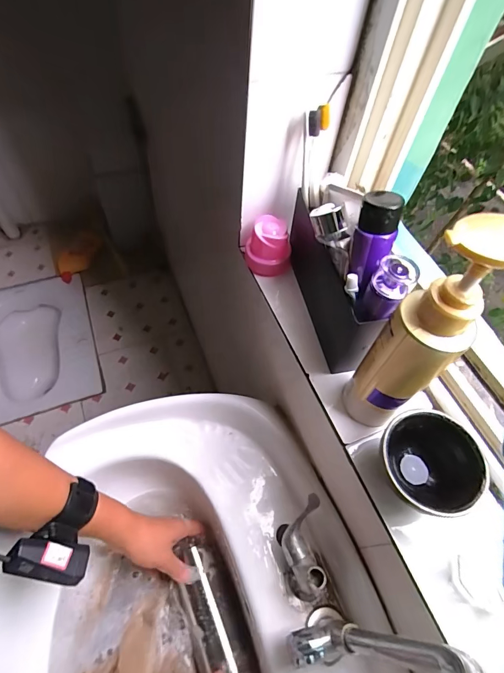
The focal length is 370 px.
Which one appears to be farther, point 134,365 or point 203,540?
point 134,365

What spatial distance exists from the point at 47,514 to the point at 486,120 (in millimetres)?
2693

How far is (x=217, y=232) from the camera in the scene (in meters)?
1.21

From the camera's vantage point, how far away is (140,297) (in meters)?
1.32

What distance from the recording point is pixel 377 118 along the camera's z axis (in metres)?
0.38

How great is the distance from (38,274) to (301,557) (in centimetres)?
132.3

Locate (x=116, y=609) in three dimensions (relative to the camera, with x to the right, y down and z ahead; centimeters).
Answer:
(-17.1, 34.5, 46.2)

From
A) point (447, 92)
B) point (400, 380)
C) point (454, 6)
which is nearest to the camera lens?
point (400, 380)

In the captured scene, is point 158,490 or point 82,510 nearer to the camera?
point 82,510

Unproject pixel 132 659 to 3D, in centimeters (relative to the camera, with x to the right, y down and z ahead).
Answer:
(-13.9, 37.7, 42.6)

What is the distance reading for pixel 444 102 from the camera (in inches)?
17.30

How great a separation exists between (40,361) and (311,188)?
4.013ft

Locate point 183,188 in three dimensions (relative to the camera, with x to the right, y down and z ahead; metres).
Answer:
(-0.203, -0.440, 1.084)

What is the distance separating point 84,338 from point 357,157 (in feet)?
3.61

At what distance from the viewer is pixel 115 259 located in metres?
1.37

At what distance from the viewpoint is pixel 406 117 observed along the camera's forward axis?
41.4 cm

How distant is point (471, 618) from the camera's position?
0.959ft

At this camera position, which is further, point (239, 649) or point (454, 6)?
point (239, 649)

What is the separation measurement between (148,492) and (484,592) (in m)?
0.41

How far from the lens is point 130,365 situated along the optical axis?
1.20m

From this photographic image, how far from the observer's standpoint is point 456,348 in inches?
9.81

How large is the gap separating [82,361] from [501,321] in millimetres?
2021

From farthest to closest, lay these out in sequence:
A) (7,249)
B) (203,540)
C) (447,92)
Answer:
(7,249), (203,540), (447,92)
